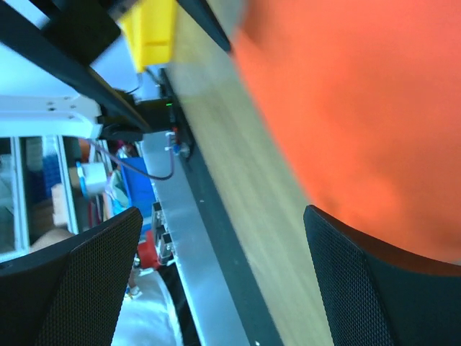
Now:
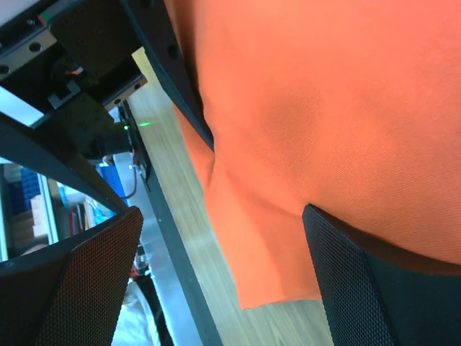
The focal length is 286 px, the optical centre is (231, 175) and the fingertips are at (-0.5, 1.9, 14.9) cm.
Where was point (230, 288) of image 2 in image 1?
[301, 264]
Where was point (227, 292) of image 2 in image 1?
[296, 269]
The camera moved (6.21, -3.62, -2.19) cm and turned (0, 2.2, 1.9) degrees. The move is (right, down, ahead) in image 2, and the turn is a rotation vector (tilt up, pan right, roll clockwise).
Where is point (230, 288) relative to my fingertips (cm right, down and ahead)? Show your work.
Match in image 1: (301, 264)
Lens distortion: small
Corrected for the turn = (301, 264) rotated by (0, -2.2, -1.9) degrees = (292, 261)
Parallax in x = 292 - 230 = 62 px
Pixels from centre = 292 - 231 = 61 px
Depth = (focal length × move right - pixels from centre × move ahead) / parallax = (286 × 6.21 - 61 × (-2.19)) / 62 = (1776.06 - (-133.59)) / 62 = 1909.65 / 62 = 30.8 cm
Right of the camera ≈ -0.2 cm
Down from the camera ≈ 12.3 cm
From the fingertips = (right, down, depth) - fingertips = (-0.2, 12.3, 30.8) - (-0.5, 1.9, 14.9) = (0.3, 10.4, 15.9) cm
If I closed now, would that point be between the fingertips? no
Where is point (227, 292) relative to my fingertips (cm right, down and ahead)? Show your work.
Match in image 1: (296, 269)
Lens distortion: small
Corrected for the turn = (296, 269) rotated by (0, -2.2, -1.9) degrees = (288, 266)
Parallax in x = 288 - 227 = 61 px
Pixels from centre = 288 - 231 = 57 px
Depth = (focal length × move right - pixels from centre × move ahead) / parallax = (286 × 6.21 - 57 × (-2.19)) / 61 = (1776.06 - (-124.83)) / 61 = 1900.89 / 61 = 31.2 cm
Right of the camera = (x - centre x) × depth / focal length = (227 - 231) × 31.2 / 286 = -0.4 cm
Down from the camera = (y - centre y) × depth / focal length = (292 - 175) × 31.2 / 286 = 12.8 cm
From the fingertips = (right, down, depth) - fingertips = (-0.4, 12.8, 31.2) - (-0.5, 1.9, 14.9) = (0.1, 10.9, 16.3) cm
If I closed now, would that point be between the fingertips? no
